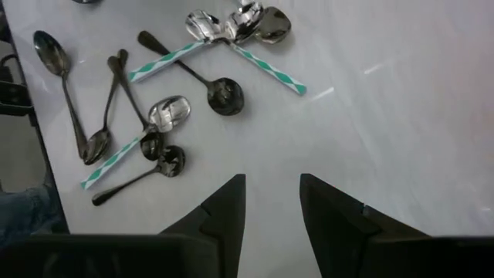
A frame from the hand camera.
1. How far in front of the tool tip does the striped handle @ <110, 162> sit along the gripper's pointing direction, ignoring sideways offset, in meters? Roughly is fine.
Estimated 0.22m.
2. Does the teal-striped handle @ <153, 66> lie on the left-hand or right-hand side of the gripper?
Left for the teal-striped handle @ <153, 66>.
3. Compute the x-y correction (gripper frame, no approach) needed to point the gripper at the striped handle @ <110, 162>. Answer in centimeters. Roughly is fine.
Move the gripper 20cm left and 10cm down.
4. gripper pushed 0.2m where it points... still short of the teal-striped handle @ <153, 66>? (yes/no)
Yes.
